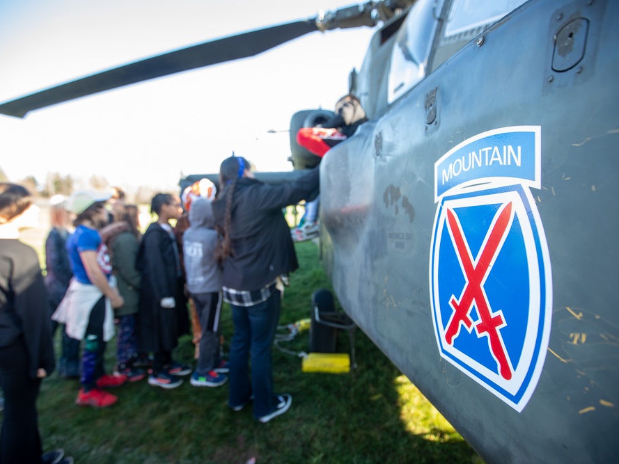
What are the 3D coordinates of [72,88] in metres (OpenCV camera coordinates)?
(-2.40, -1.45, 3.29)

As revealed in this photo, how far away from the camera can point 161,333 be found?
3.26 meters

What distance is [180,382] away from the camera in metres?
3.27

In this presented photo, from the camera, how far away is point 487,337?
2.28 ft

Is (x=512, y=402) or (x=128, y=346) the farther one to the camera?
(x=128, y=346)

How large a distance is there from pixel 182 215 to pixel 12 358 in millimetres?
2195

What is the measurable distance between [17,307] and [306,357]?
2402 mm

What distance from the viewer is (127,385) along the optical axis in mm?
3290

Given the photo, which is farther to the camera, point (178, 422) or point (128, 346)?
point (128, 346)

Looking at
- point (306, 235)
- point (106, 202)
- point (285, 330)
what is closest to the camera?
point (106, 202)

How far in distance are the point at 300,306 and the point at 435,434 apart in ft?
9.95

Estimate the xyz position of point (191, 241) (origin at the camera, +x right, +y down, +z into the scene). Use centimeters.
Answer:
(-113, 9, 310)

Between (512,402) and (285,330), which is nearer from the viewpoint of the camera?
(512,402)

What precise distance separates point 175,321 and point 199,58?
260 cm

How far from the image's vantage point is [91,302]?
2819mm

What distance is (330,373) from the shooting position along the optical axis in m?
3.23

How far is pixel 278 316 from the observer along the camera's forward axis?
8.91 ft

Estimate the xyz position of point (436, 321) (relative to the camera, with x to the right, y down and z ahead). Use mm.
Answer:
(340, 238, 875)

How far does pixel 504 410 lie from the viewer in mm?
668

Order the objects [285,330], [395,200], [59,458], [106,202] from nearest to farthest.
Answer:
[395,200] → [59,458] → [106,202] → [285,330]

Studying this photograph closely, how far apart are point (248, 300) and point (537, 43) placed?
225 centimetres

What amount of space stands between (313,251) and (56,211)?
22.5ft

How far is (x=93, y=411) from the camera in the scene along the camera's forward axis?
2.85 meters
